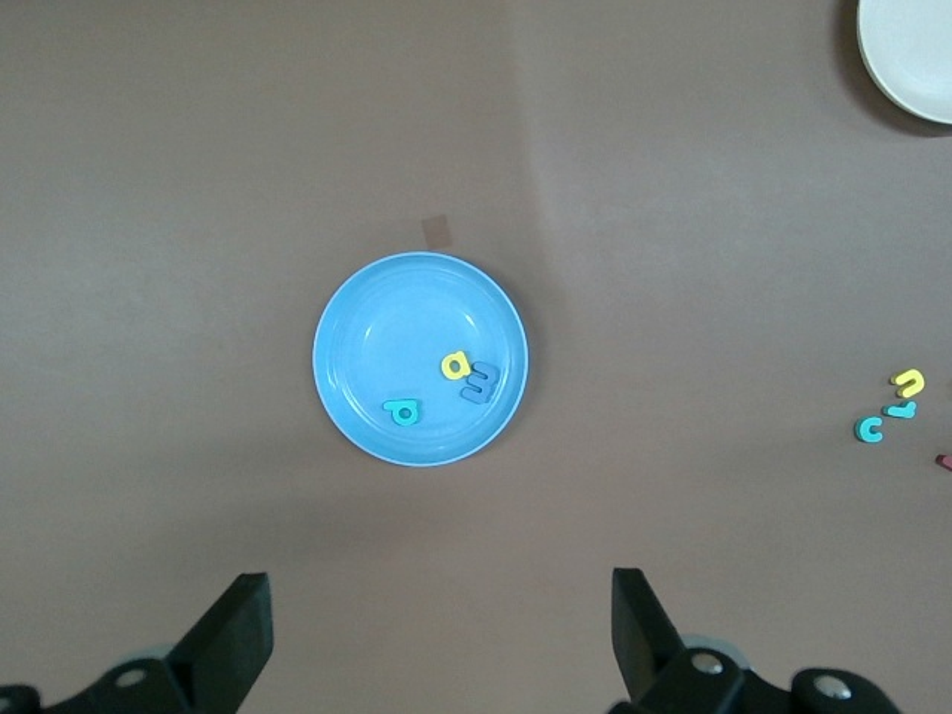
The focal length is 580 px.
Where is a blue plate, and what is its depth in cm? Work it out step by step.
Location: (411, 311)
Endpoints: (314, 359), (527, 359)
Apparent size = 527 - 314 = 213 px
Physical size ≈ 19.7 cm
Distance from the camera = focal length · physical size / apparent size = 580 · 19.7 / 213 = 53.6 cm
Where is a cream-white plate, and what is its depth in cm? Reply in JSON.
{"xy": [903, 33], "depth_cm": 52.0}
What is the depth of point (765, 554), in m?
0.568
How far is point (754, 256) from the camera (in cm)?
54.3
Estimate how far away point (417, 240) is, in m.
0.546
